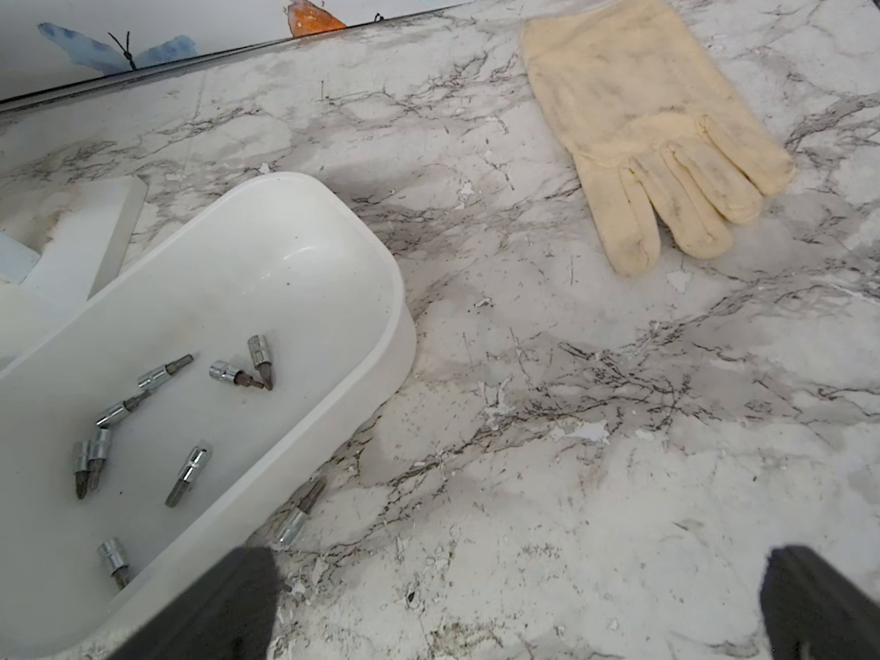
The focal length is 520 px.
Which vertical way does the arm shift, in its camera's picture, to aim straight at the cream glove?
up

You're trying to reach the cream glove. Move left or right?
right

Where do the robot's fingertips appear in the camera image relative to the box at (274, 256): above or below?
below

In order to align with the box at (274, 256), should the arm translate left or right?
left

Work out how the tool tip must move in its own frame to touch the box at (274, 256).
left by 171 mm, then down by 64 mm, then forward by 283 mm

